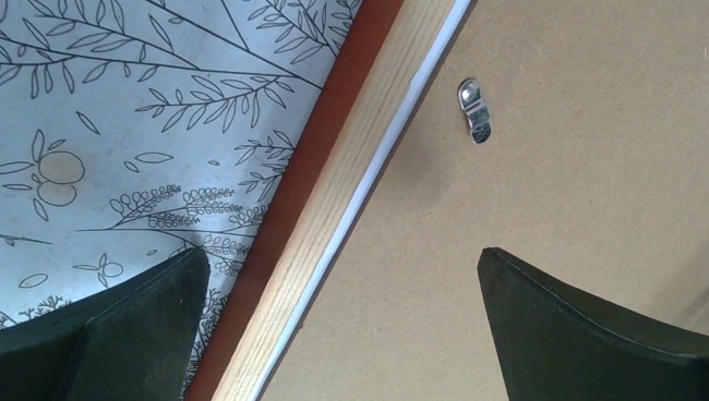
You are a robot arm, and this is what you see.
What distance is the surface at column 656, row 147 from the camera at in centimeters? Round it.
22

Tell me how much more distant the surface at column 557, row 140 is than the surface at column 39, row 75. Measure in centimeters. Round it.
8

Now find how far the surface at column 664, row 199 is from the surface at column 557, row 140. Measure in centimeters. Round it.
12

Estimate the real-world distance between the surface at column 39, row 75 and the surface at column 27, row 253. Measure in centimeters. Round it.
5

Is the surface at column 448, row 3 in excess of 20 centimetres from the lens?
No.

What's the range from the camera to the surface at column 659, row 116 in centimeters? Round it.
21

